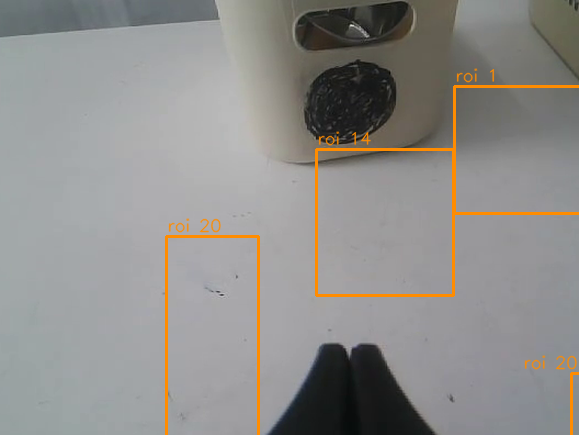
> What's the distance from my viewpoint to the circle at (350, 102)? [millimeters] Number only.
378
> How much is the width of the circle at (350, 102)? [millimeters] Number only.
67
